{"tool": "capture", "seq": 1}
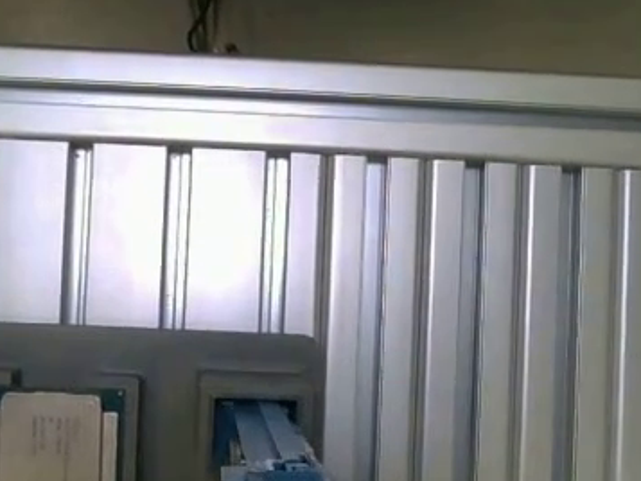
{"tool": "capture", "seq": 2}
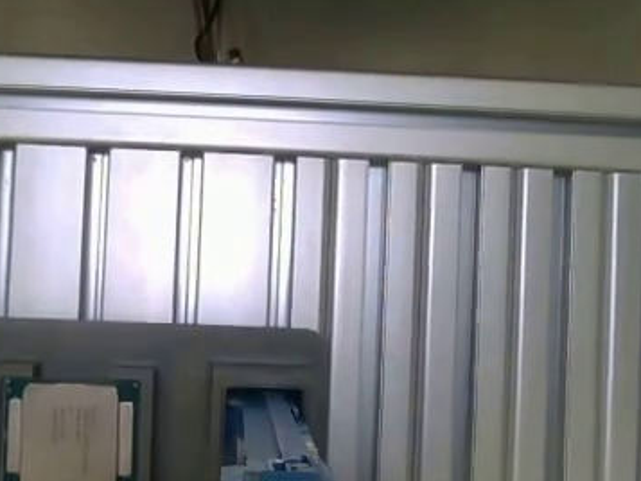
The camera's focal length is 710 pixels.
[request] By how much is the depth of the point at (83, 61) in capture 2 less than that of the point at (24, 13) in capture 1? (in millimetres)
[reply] 781 mm
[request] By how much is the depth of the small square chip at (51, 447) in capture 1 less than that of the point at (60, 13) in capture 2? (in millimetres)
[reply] 853 mm
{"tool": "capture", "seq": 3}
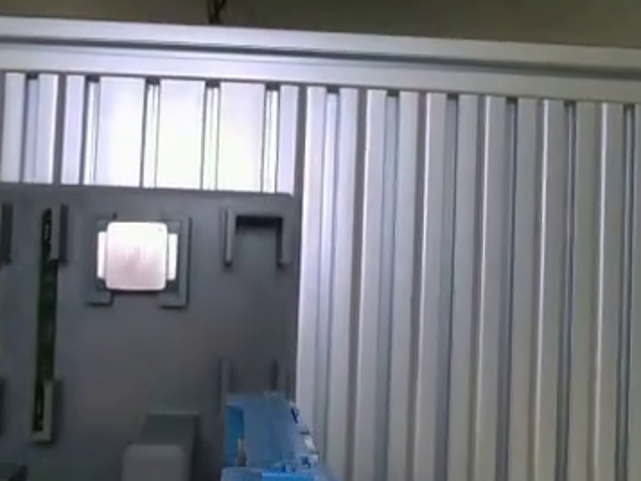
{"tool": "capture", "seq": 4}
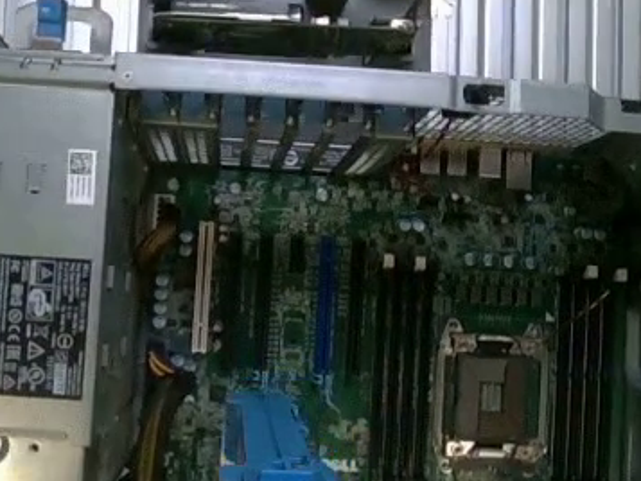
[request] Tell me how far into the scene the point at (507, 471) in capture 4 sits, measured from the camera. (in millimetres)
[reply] 486 mm
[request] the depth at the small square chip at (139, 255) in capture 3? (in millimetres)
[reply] 423 mm
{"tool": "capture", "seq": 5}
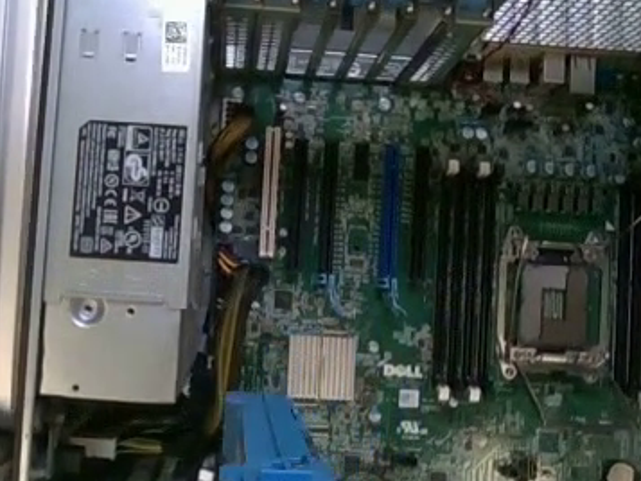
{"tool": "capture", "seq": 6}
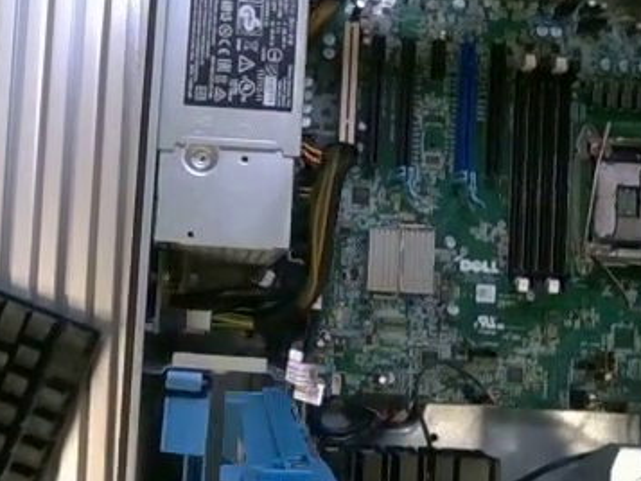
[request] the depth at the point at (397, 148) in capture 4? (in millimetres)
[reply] 405 mm
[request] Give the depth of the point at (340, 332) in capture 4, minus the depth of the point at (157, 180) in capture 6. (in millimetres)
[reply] 153 mm
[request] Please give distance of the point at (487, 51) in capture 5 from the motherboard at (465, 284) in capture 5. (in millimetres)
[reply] 153 mm
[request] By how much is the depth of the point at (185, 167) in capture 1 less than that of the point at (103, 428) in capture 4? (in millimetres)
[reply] 54 mm
